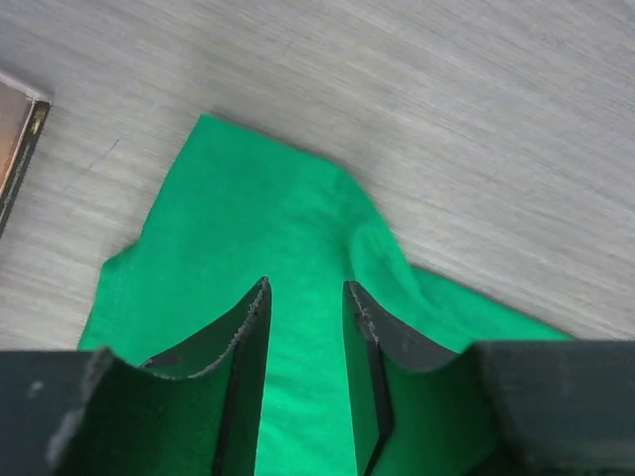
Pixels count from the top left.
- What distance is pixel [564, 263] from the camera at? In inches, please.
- The depth is 9.4 in.
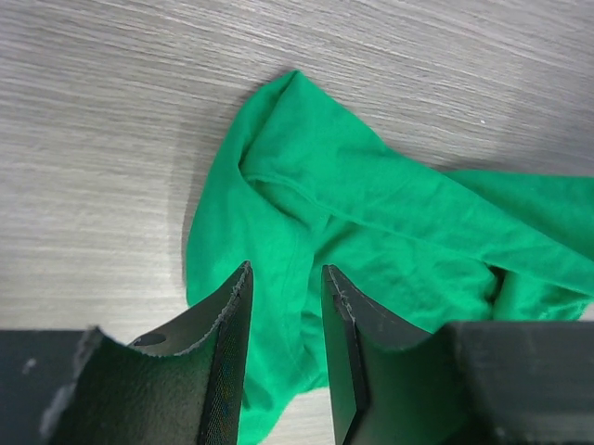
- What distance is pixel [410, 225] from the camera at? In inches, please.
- The depth is 10.2 in.
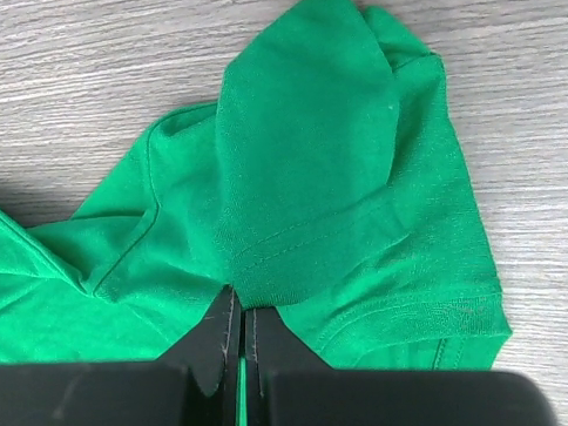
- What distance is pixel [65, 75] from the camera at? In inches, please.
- The depth is 9.0 in.
